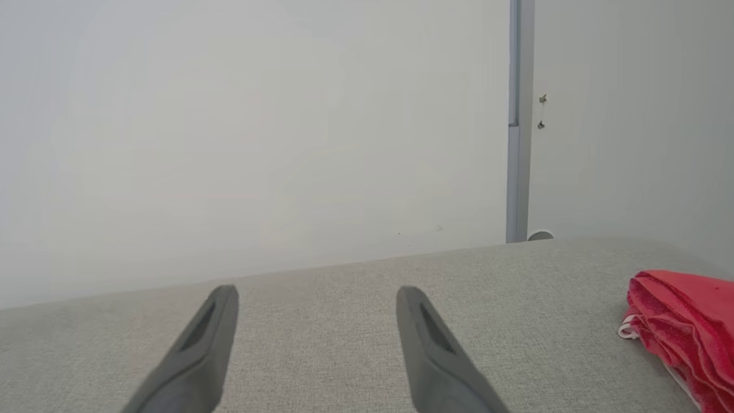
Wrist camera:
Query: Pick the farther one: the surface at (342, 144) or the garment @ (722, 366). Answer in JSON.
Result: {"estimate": "surface at (342, 144)"}
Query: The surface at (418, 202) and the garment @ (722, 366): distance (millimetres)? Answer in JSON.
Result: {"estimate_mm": 450}
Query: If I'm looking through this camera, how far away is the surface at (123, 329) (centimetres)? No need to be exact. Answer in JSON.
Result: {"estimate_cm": 38}
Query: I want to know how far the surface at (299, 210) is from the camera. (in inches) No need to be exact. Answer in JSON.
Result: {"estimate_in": 25}
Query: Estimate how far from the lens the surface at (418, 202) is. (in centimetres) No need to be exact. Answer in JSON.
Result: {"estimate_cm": 66}
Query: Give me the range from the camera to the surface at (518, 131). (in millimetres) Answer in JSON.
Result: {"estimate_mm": 642}
